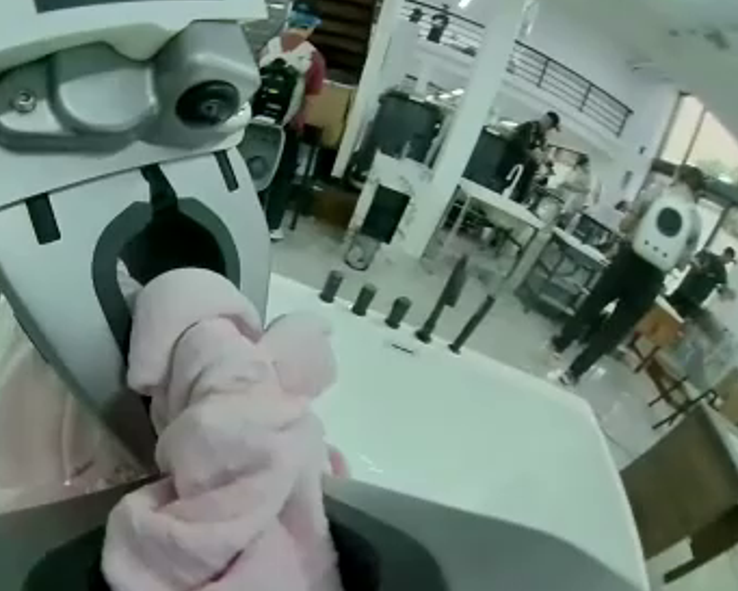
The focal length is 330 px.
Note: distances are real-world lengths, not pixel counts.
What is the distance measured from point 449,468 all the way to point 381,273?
1.832m

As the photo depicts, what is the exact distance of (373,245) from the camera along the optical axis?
2.713 meters

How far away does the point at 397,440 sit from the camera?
1.114 m

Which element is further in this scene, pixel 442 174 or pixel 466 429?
pixel 442 174

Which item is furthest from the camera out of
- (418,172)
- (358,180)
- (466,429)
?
(358,180)

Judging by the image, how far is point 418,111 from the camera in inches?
109.77

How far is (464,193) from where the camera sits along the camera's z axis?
289.7 cm

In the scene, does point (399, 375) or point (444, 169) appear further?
point (444, 169)

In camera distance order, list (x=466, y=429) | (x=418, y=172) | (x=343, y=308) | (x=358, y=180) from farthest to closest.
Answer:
(x=358, y=180)
(x=418, y=172)
(x=466, y=429)
(x=343, y=308)

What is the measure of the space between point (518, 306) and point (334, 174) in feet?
7.383

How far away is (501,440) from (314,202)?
282.8cm

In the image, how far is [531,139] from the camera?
322.7 cm

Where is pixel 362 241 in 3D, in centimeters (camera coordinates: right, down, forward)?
(-4.3, -43.7, 269.9)

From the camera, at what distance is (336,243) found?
3.019 metres

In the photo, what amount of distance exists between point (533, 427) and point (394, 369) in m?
0.550

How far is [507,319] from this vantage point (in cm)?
298.1

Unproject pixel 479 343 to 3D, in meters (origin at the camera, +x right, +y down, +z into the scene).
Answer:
(0.806, 0.335, 2.465)

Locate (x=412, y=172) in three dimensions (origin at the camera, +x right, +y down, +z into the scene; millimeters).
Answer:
(370, -954, 2591)

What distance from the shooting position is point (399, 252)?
3230 mm

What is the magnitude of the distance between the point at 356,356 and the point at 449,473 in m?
0.638

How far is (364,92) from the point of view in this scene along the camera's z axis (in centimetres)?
300.5

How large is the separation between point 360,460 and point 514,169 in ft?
10.263
